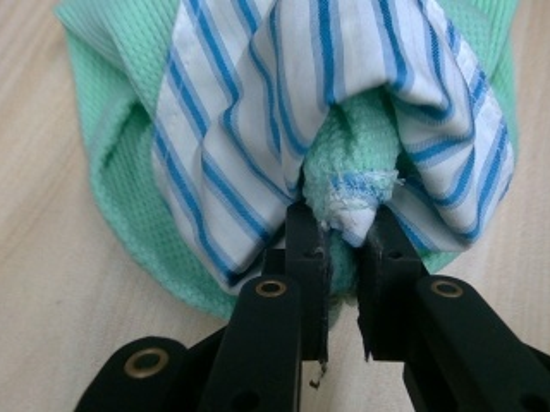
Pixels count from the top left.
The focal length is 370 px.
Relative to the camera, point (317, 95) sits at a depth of 7.4 cm.
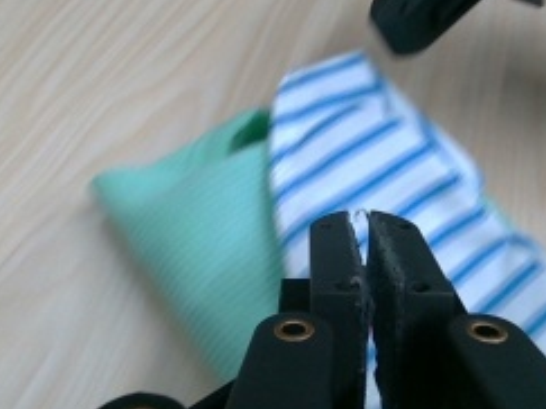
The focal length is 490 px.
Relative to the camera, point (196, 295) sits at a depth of 15.1 cm.
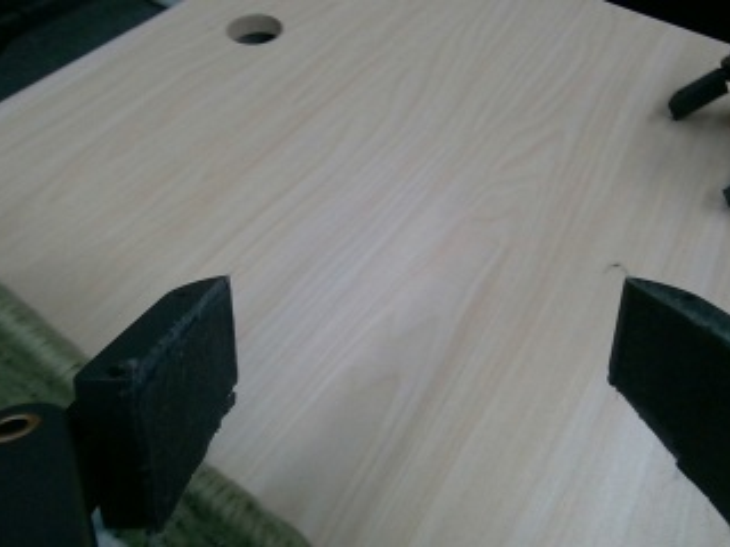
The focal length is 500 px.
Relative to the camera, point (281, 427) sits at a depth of 25.0 cm.
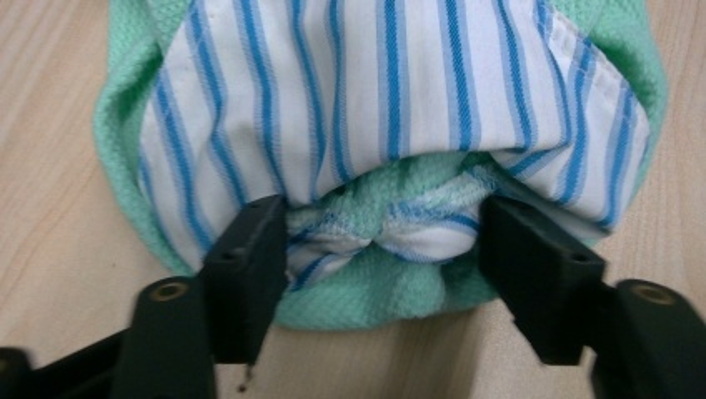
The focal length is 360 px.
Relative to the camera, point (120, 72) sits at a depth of 10.1 cm.
